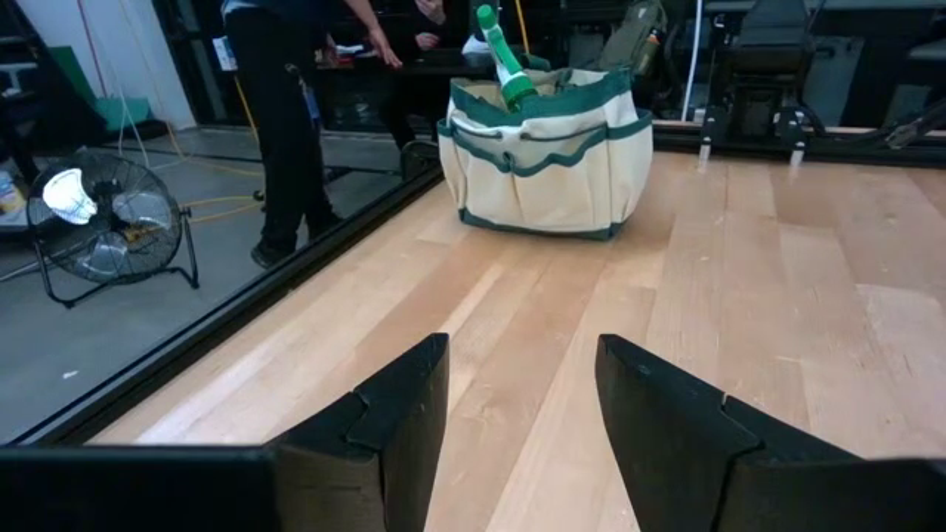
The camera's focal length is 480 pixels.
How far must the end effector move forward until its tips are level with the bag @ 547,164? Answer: Roughly 11.5 inches
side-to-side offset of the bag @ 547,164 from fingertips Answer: Right by 1.8 inches
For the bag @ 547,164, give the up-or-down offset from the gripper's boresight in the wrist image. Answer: Up by 0.2 inches
